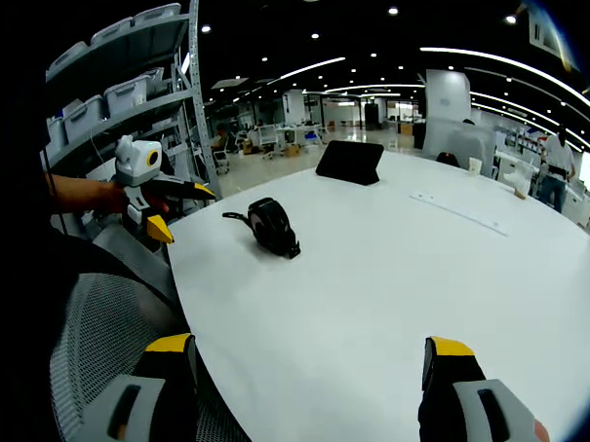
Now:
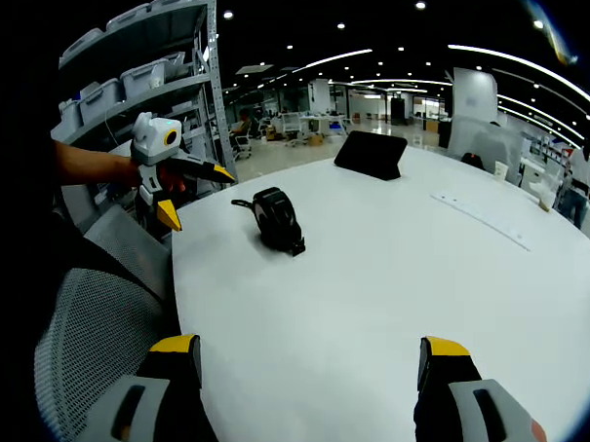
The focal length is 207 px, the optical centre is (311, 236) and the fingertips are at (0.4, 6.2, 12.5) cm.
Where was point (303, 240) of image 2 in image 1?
[298, 244]
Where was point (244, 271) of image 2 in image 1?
[245, 276]
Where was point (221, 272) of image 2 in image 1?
[223, 278]
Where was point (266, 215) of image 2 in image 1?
[263, 223]
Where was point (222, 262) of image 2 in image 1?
[222, 269]
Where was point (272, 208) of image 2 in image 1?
[268, 216]
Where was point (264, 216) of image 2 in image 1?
[261, 224]
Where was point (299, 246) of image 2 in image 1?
[295, 250]
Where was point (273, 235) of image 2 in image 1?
[270, 240]
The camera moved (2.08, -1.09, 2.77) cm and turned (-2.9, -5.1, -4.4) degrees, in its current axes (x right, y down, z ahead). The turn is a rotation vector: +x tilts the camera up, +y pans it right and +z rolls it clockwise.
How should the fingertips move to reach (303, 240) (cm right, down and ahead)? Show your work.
Match in image 1: (298, 244)
Lens distortion: small
With the camera's turn undone = (298, 244) rotated by (2.9, 5.1, 4.4) degrees = (316, 233)
Shift in x = 316 - 303 = 13 px
Pixels from centre = 316 - 311 = 5 px
Depth = (focal length * move right - pixels from centre * move ahead) / shift = (207 * 2.08 - 5 * 2.77) / 13 = (430.56 - 13.85) / 13 = 416.71 / 13 = 32.1 cm
Right of the camera = (x - centre x) * depth / focal length = (303 - 311) * 32.1 / 207 = -1.2 cm
Down from the camera = (y - centre y) * depth / focal length = (240 - 236) * 32.1 / 207 = 0.6 cm
Offset = (right, down, depth) - fingertips = (-1.2, 0.6, 32.1) - (0.4, 6.2, 12.5) = (-1.6, -5.6, 19.6) cm
Is that point where the fingertips would close? no
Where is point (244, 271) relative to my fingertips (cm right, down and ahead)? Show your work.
Match in image 1: (245, 276)
Lens distortion: small
With the camera's turn undone = (245, 276) rotated by (2.9, 5.1, 4.4) degrees = (263, 260)
Shift in x = 263 - 244 = 19 px
Pixels from centre = 263 - 311 = -48 px
Depth = (focal length * move right - pixels from centre * move ahead) / shift = (207 * 2.08 - (-48) * 2.77) / 19 = (430.56 - (-132.96)) / 19 = 563.52 / 19 = 29.7 cm
Right of the camera ≈ -10.1 cm
Down from the camera ≈ 5.2 cm
Offset = (right, down, depth) - fingertips = (-10.1, 5.2, 29.7) - (0.4, 6.2, 12.5) = (-10.5, -1.0, 17.2) cm
Is that point where the fingertips would close? no
